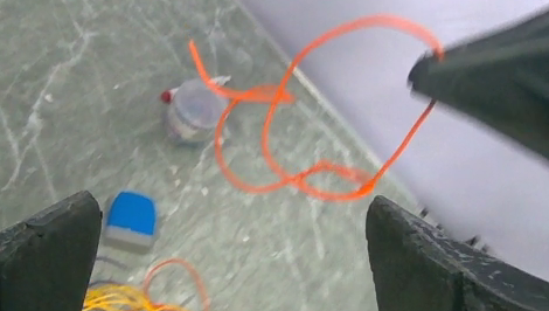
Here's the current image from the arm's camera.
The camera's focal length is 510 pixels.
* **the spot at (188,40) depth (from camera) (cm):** 65.7
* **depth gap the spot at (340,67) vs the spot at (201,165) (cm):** 19.4
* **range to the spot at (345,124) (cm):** 73.5
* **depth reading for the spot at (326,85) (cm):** 78.3
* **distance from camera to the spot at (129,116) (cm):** 54.5
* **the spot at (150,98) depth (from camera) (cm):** 57.2
